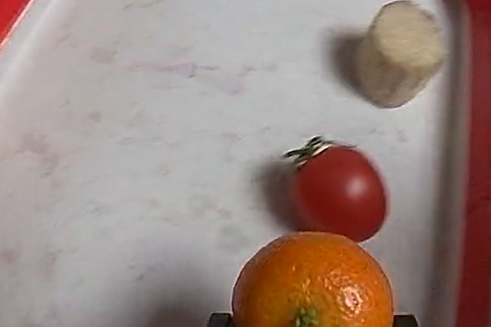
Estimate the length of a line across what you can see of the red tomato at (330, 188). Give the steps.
True size ≈ 3.3 cm
Endpoints: (291, 179), (388, 202)
Size in the image = √((388 − 291)² + (202 − 179)²) = 100 px
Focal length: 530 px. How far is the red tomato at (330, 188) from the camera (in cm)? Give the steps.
Depth = focal length × true size ÷ size in the image = 530 × 3.3 ÷ 100 = 17.5 cm
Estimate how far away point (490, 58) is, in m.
0.221
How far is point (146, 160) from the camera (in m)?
0.184
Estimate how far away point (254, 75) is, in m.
0.210
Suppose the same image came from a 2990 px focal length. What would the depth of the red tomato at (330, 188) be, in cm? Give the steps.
Depth = focal length × true size ÷ size in the image = 2990 × 3.3 ÷ 100 = 98.7 cm
